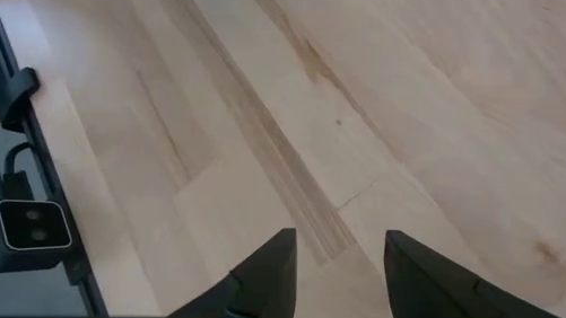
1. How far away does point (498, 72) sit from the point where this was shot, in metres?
About 0.18 m.
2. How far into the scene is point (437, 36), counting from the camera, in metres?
About 0.20 m.
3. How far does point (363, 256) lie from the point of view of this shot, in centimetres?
About 20 cm.
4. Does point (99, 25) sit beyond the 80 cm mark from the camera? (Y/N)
N.
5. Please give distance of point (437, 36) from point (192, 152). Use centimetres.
About 17 cm.
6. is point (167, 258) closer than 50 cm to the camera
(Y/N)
Y.
